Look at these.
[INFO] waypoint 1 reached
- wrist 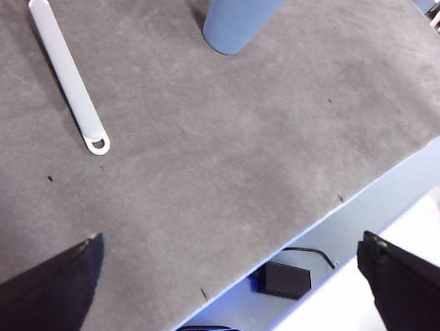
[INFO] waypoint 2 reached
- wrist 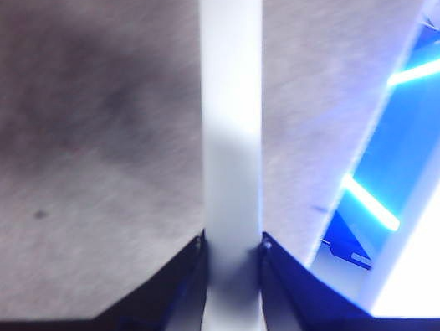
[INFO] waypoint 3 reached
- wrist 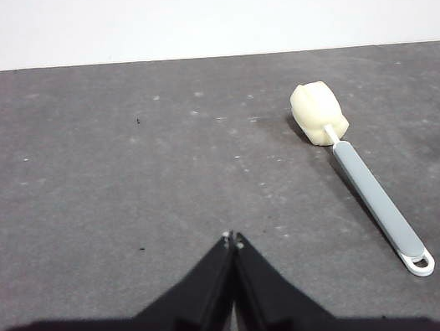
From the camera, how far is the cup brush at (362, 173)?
about 35.0 cm
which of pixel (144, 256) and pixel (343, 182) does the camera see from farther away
pixel (343, 182)
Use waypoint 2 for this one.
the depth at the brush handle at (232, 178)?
about 11.4 cm
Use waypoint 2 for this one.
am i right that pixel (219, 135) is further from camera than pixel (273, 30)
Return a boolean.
false
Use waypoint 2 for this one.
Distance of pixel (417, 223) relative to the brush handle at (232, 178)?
about 16.4 cm
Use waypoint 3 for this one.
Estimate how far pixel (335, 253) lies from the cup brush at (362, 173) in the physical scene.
about 9.1 cm
